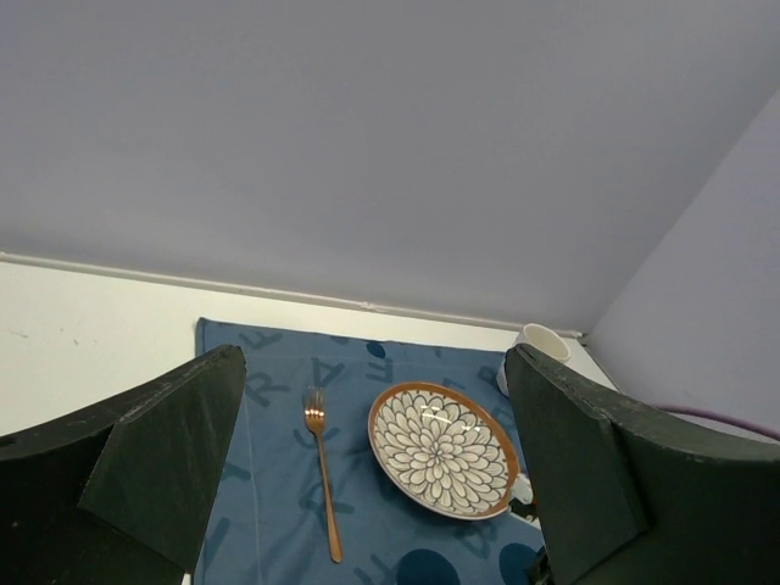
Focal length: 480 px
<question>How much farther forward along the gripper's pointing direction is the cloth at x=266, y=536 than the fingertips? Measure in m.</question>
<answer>Looks like 0.027 m.</answer>
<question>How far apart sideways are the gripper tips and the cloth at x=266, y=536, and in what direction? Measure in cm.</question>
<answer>Roughly 11.5 cm left.</answer>
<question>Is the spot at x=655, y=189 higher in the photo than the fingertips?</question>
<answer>Yes.</answer>
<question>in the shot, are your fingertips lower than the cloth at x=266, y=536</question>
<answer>No.</answer>
